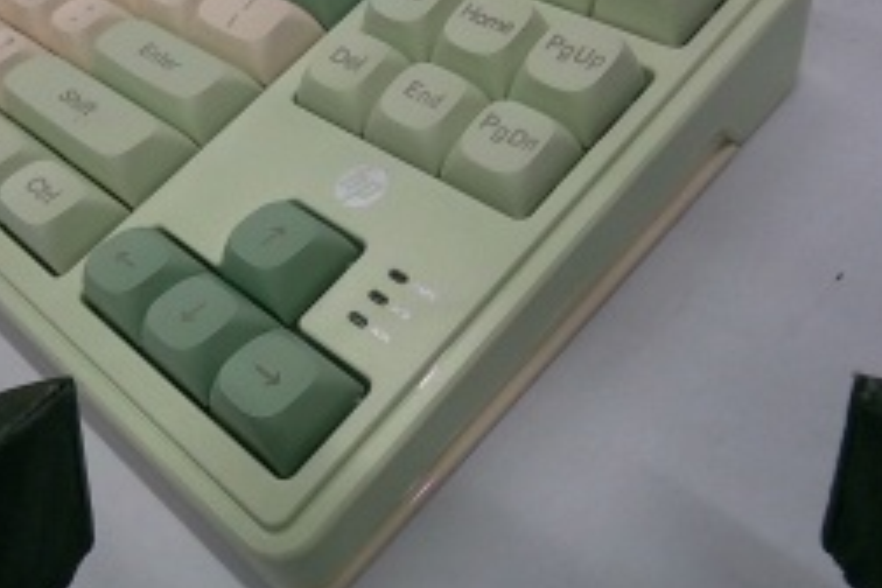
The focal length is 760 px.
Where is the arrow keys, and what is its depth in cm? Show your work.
Pixel: (229, 306)
Endpoints: (164, 370), (232, 295)
Size in pixels = sqrt((232 - 164)^2 + (370 - 295)^2) = 101 px
True size: about 1.6 cm
Depth = focal length * true size / size in pixels = 760 * 1.6 / 101 = 12.0 cm
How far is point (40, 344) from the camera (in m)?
0.137
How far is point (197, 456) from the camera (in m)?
0.117
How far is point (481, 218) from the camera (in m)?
0.128
